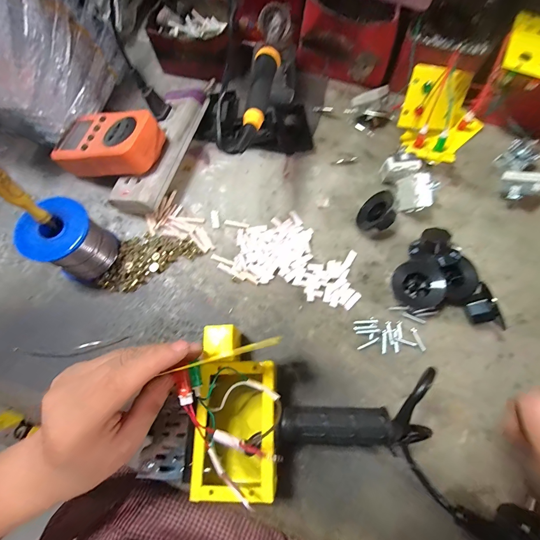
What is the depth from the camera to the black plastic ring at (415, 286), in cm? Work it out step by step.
Edge pixels: (390, 284), (447, 284)
Physical size parallel to the image plane ≈ 5.8 cm
Size in the image = 447 - 390 = 57 px
Focal length ≈ 290 px
Depth = focal length · physical size / size in the image = 290 · 5.8 / 57 = 29.5 cm
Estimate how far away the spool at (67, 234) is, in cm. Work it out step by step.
Edge pixels: (19, 217), (116, 258)
Physical size parallel to the image plane ≈ 10.6 cm
Size in the image = √((116 - 19)² + (258 - 217)²) = 105 px
Depth = focal length · physical size / size in the image = 290 · 10.6 / 105 = 29.3 cm
